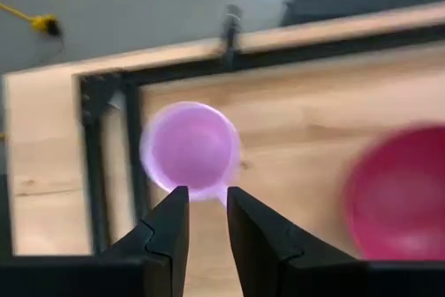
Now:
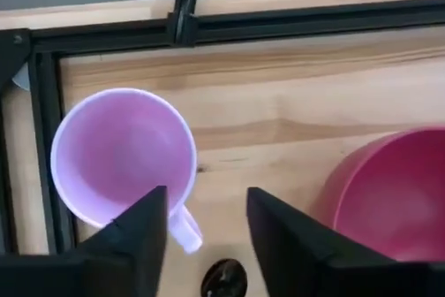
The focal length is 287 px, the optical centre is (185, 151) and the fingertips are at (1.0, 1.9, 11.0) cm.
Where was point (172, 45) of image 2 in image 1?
[221, 72]
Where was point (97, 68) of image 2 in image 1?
[167, 91]
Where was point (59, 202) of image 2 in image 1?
[141, 189]
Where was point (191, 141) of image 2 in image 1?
[237, 140]
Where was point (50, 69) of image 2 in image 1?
[135, 93]
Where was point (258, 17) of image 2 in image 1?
[285, 47]
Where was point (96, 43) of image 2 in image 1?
[167, 74]
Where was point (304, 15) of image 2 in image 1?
[321, 43]
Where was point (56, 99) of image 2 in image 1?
[139, 114]
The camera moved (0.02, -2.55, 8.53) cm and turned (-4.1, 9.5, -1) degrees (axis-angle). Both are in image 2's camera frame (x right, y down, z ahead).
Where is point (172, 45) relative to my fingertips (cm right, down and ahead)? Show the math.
In image 1: (221, 72)
Lens distortion: small
Without the rotation = (221, 72) rotated by (4.1, -9.5, 1) degrees = (175, 50)
Shift in y = 50 − 45 = 5 px, too small to triangulate
Depth ≈ 25.0 cm
Right of the camera = (x − centre x) × depth ÷ focal length = (172 − 185) × 25.0 ÷ 287 = -1.1 cm
Down from the camera = (y − centre y) × depth ÷ focal length = (45 − 151) × 25.0 ÷ 287 = -9.2 cm
Offset = (right, down, depth) − fingertips = (-1.1, -9.2, 25.0) − (1.0, 1.9, 11.0) = (-2.1, -11.1, 14.0) cm
Between the fingers? no
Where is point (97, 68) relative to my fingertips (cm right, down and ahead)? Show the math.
In image 1: (167, 91)
Lens distortion: small
Without the rotation = (167, 91) rotated by (4.1, -9.5, 1) degrees = (119, 67)
Shift in x = 119 − 97 = 22 px
Pixels from centre = 119 − 185 = -66 px
Depth = (focal length × move right − pixels from centre × move ahead) ÷ shift = (287 × 0.02 − (-66) × 8.53) ÷ 22 = (5.74 − (-562.98)) ÷ 22 = 568.72 ÷ 22 = 25.9 cm
Right of the camera = (x − centre x) × depth ÷ focal length = (97 − 185) × 25.9 ÷ 287 = -7.9 cm
Down from the camera = (y − centre y) × depth ÷ focal length = (68 − 151) × 25.9 ÷ 287 = -7.5 cm
Offset = (right, down, depth) − fingertips = (-7.9, -7.5, 25.9) − (1.0, 1.9, 11.0) = (-8.9, -9.4, 14.9) cm
Between the fingers? no
